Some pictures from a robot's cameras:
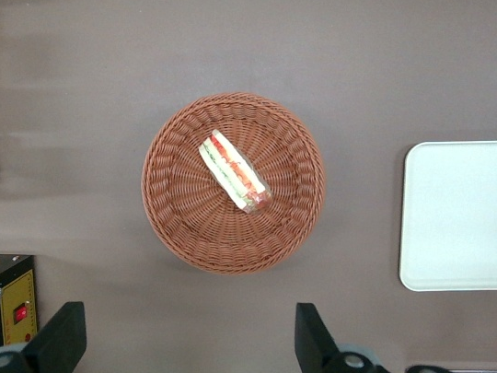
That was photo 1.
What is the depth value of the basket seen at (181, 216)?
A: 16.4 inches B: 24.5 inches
B: 24.5 inches
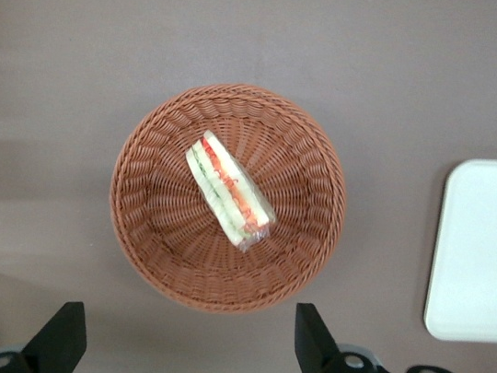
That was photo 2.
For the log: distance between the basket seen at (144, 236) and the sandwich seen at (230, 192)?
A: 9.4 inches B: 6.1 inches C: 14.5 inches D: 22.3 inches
B: 6.1 inches
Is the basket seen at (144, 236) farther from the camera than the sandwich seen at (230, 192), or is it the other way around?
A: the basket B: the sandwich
A: the basket
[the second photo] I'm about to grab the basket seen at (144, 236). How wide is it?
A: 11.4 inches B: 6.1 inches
A: 11.4 inches
